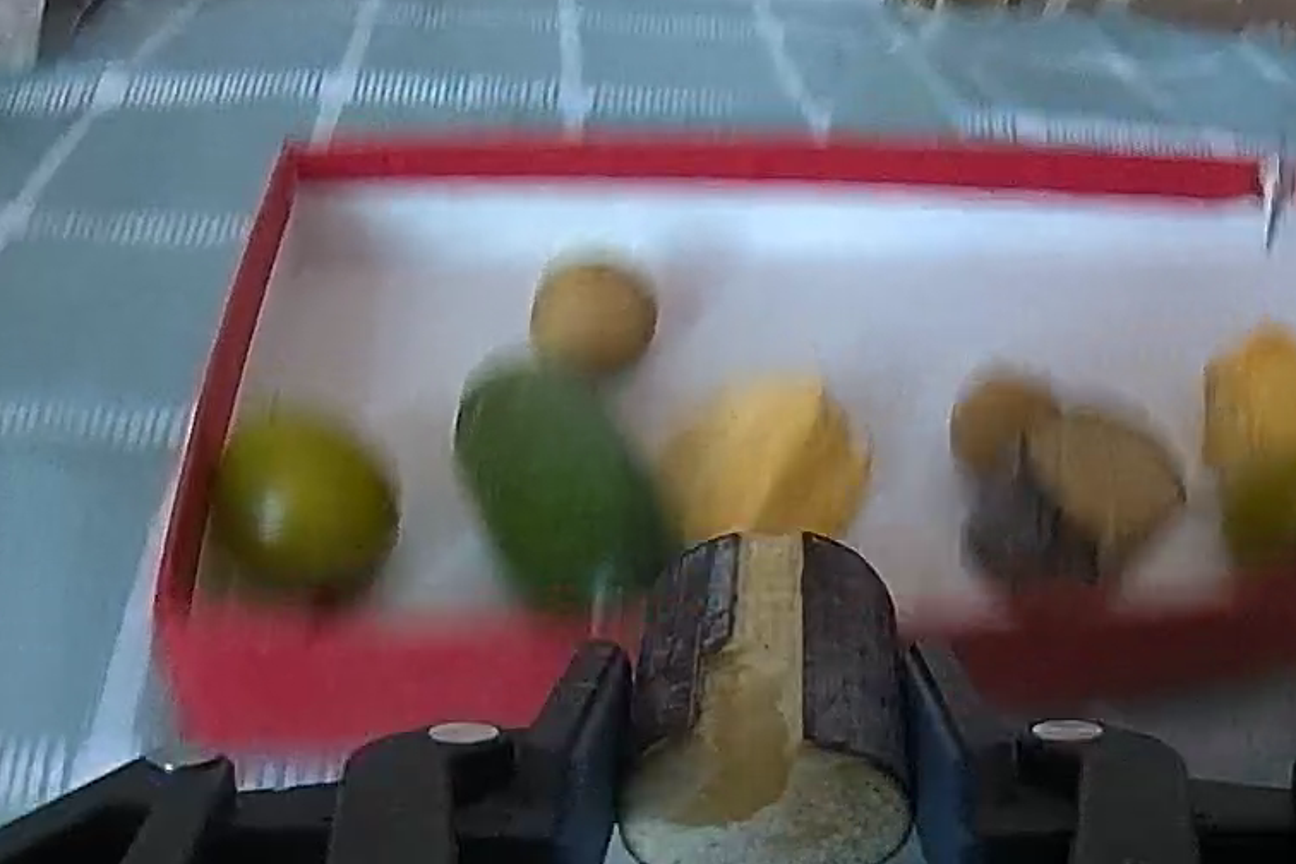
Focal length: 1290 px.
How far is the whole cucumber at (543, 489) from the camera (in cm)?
22.0
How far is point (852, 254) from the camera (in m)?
0.373
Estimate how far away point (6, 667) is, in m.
0.204
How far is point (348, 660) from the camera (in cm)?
18.1
